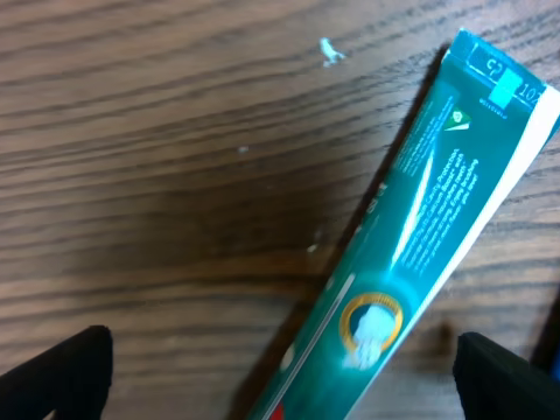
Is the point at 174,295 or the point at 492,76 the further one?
the point at 174,295

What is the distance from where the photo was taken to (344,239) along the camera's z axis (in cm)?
10.7

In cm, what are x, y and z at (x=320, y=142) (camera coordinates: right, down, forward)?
(1.1, -1.9, 10.5)

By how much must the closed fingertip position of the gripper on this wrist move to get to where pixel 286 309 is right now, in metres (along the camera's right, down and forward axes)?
(0.001, -0.004, 0.017)

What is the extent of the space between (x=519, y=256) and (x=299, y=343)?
0.06 m

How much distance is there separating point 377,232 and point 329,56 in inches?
1.94

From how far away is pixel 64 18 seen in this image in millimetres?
114

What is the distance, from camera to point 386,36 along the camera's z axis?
99mm

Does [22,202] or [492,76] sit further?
[22,202]

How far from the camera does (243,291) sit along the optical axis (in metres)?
0.11

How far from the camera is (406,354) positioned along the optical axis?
0.11 meters

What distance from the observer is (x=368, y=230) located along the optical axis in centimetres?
9.3

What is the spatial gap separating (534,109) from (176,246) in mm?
102

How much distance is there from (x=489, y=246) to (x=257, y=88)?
0.08 m

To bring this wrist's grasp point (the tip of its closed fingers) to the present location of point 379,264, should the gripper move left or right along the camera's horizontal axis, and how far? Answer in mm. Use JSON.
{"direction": "right", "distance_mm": 23}

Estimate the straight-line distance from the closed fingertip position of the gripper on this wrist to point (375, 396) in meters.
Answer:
0.04

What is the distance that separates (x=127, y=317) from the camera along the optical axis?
122 mm

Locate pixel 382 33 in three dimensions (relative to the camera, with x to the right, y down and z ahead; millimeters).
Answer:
(27, -47, 99)

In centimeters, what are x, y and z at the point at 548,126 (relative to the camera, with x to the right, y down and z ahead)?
(6.4, -2.0, 8.8)

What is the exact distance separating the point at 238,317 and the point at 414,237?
5.8 centimetres

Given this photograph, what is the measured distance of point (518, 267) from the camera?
0.10 m

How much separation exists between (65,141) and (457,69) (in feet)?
0.37

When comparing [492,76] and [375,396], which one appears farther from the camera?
[375,396]

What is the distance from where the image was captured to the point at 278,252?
0.364 ft

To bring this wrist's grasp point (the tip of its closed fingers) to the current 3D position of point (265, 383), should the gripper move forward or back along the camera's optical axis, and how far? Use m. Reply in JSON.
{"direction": "forward", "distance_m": 0.021}
